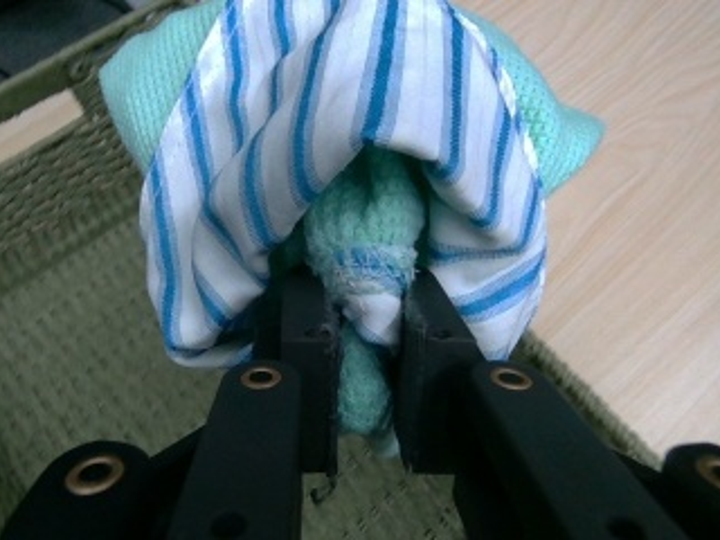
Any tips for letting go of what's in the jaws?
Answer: Open the jaws fully and check no loose threads are snagged before backing away.
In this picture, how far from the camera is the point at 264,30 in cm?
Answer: 9 cm, roughly.
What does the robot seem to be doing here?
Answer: Moving cloths into or out of a basket.
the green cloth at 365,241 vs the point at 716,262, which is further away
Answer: The farther one is the point at 716,262.
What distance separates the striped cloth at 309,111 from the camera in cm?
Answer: 8 cm.
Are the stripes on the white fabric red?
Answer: No, they're blue.
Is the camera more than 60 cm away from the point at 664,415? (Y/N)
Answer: N
